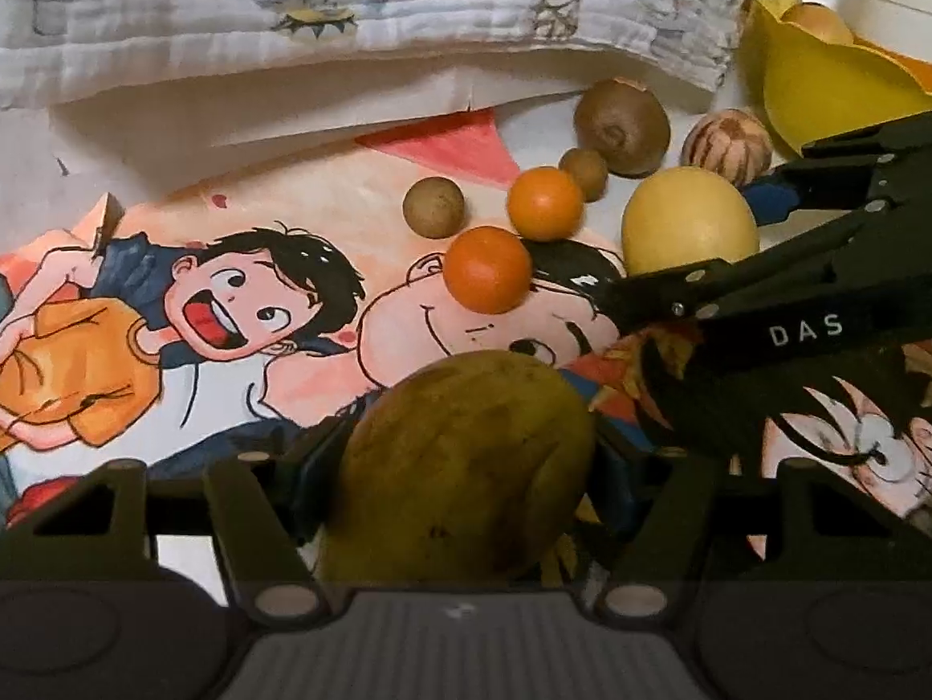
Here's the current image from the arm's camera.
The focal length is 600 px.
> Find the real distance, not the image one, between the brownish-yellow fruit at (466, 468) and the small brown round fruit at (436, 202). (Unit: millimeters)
160 millimeters
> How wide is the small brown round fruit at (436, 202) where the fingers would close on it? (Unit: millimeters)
27 millimeters
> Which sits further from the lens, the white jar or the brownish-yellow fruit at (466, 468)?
The white jar
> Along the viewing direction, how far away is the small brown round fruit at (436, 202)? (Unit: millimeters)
255 millimeters
